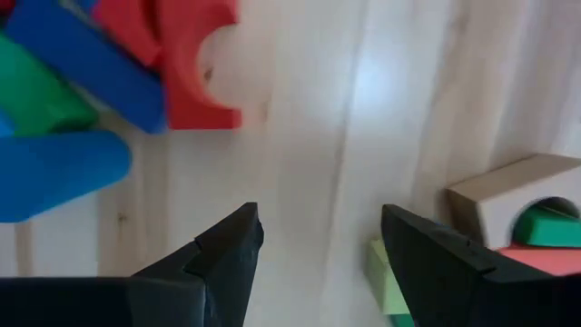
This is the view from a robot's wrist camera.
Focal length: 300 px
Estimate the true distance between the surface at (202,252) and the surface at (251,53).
4.5 inches
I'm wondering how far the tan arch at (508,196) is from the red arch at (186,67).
6.5 inches
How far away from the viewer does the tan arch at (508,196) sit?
5.7 inches
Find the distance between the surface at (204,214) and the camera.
6.6 inches
